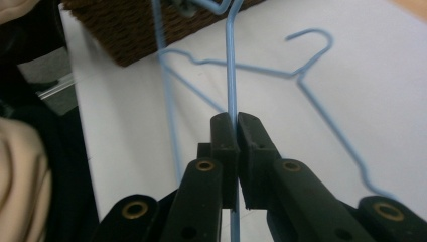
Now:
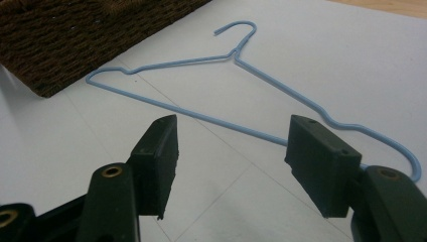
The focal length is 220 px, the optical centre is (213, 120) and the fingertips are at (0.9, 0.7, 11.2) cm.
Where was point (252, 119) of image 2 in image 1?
[296, 152]
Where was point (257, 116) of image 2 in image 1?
[301, 150]
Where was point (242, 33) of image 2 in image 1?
[314, 48]
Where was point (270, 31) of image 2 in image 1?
[344, 53]
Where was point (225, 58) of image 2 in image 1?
[288, 76]
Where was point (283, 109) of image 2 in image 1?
[327, 151]
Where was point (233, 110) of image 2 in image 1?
[281, 137]
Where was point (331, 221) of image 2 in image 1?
out of view
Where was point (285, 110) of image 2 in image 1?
[328, 153]
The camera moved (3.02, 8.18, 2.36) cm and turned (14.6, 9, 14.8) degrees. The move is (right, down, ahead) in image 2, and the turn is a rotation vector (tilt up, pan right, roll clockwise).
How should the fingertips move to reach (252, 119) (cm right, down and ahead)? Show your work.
Match in image 1: (296, 152)
Lens distortion: small
Corrected for the turn = (296, 152) rotated by (-14.6, -9, -14.8) degrees = (275, 190)
Shift in y = 190 - 119 = 71 px
Pixels from centre = 190 - 120 = 70 px
Depth = (focal length * move down - pixels from centre * move ahead) / shift = (220 * 8.18 - 70 * 2.36) / 71 = (1799.6 - 165.2) / 71 = 1634.4 / 71 = 23.0 cm
Right of the camera = (x - centre x) * depth / focal length = (252 - 213) * 23.0 / 220 = 4.1 cm
Down from the camera = (y - centre y) * depth / focal length = (119 - 120) * 23.0 / 220 = -0.1 cm
From the fingertips = (right, down, depth) - fingertips = (4.1, -0.1, 23.0) - (0.9, 0.7, 11.2) = (3.2, -0.8, 11.8) cm
Between the fingers? no
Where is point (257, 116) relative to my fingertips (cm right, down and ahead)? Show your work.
Match in image 1: (301, 150)
Lens distortion: small
Corrected for the turn = (301, 150) rotated by (-14.6, -9, -14.8) degrees = (279, 187)
Shift in y = 187 - 116 = 71 px
Pixels from centre = 187 - 120 = 67 px
Depth = (focal length * move down - pixels from centre * move ahead) / shift = (220 * 8.18 - 67 * 2.36) / 71 = (1799.6 - 158.12) / 71 = 1641.48 / 71 = 23.1 cm
Right of the camera = (x - centre x) * depth / focal length = (257 - 213) * 23.1 / 220 = 4.6 cm
Down from the camera = (y - centre y) * depth / focal length = (116 - 120) * 23.1 / 220 = -0.4 cm
From the fingertips = (right, down, depth) - fingertips = (4.6, -0.4, 23.1) - (0.9, 0.7, 11.2) = (3.7, -1.1, 11.9) cm
Between the fingers? no
